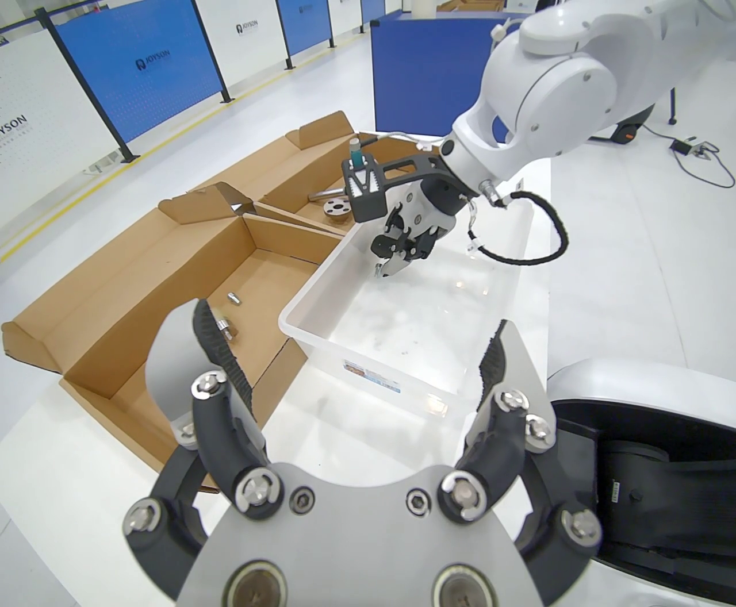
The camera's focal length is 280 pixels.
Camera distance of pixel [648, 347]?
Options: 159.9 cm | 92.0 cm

92.0 cm

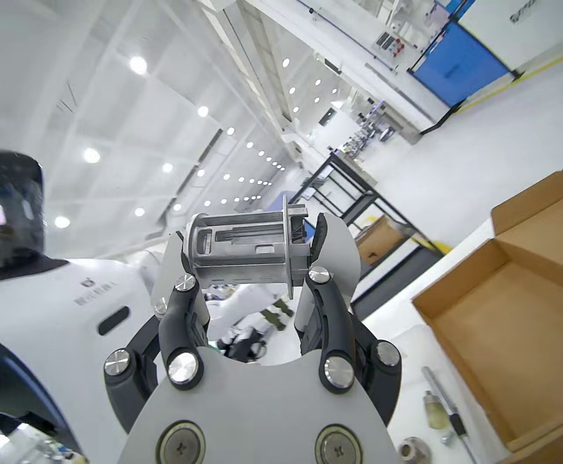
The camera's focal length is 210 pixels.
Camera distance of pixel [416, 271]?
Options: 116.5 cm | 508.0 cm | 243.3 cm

116.5 cm

